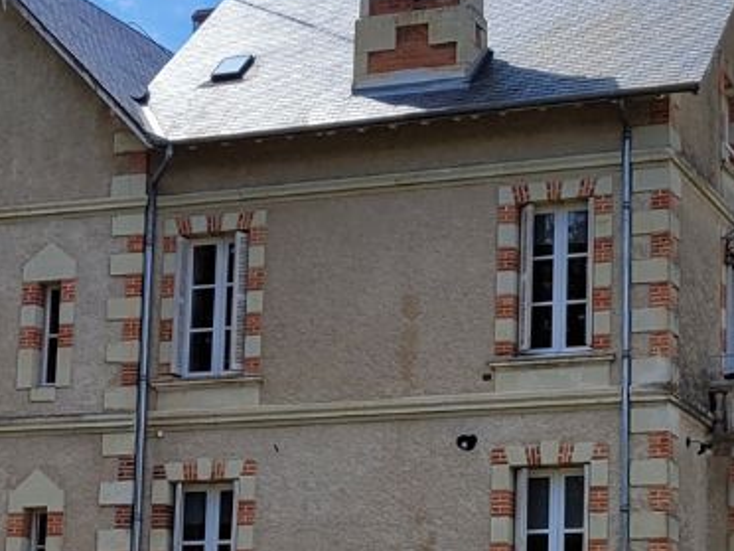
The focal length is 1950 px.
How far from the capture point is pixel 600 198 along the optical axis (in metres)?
21.0

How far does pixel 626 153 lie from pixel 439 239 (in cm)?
230

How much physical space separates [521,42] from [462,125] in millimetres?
1601

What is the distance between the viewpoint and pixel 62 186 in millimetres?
23624

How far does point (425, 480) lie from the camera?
2105 centimetres

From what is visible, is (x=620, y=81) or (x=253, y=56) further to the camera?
(x=253, y=56)

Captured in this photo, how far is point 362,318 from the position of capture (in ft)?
71.5

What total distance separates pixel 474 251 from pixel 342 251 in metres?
1.61

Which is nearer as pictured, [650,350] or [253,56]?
[650,350]

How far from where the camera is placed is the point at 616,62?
21270mm

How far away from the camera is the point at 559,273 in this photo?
831 inches

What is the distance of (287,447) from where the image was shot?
21.8 meters

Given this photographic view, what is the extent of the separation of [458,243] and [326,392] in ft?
7.29

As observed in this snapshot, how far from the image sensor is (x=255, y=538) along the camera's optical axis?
2171cm

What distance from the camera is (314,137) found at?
22414 millimetres

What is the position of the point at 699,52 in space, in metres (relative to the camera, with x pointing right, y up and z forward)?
(3.55, 2.38, 20.87)

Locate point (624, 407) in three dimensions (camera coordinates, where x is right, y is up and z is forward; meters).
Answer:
(2.69, -1.38, 20.23)

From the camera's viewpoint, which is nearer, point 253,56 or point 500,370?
point 500,370

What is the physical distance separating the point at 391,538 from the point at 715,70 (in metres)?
6.92

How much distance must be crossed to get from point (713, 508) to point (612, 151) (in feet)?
13.6

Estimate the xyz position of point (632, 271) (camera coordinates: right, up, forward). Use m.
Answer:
(2.81, 0.04, 20.61)
